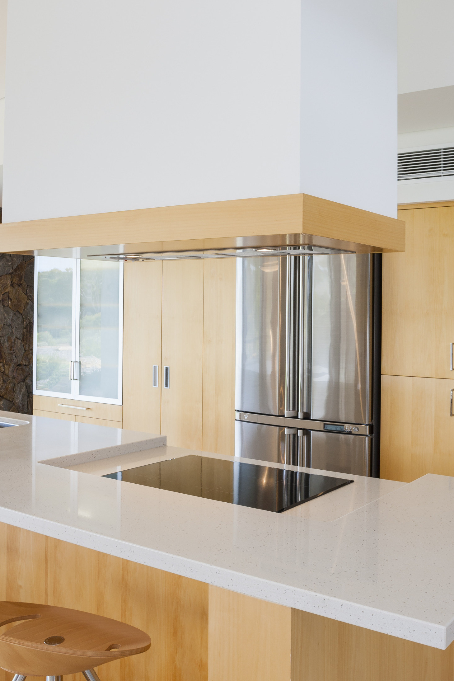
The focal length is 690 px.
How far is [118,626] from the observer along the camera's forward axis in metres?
1.62

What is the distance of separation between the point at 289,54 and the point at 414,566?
1.13 metres

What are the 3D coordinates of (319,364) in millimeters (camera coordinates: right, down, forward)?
(491, 126, 3663)

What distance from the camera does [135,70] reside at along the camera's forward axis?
1.89 metres

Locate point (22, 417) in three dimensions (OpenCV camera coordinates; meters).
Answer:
(-0.90, 0.33, 3.12)

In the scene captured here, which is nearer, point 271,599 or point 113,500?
point 271,599

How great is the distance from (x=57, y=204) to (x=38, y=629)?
1.19 m

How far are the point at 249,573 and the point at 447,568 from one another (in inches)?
14.8

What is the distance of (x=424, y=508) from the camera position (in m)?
1.73

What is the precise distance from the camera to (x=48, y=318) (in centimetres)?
540

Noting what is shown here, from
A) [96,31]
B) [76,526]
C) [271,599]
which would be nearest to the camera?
[271,599]

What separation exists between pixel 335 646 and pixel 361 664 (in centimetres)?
14

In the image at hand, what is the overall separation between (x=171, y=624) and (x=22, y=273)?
5.40 m

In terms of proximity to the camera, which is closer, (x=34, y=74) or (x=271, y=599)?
(x=271, y=599)

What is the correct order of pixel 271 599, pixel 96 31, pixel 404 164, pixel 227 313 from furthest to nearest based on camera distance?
1. pixel 227 313
2. pixel 404 164
3. pixel 96 31
4. pixel 271 599

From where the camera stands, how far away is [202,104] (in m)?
1.74

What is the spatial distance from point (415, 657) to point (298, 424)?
1993 mm

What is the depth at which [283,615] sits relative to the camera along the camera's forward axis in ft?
4.35

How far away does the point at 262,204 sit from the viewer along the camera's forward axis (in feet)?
5.20

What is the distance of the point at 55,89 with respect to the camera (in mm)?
2119

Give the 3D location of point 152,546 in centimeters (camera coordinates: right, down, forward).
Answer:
(-15, 41, 142)

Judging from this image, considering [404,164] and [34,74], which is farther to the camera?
[404,164]

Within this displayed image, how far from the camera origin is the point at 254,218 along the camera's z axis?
1.60 m
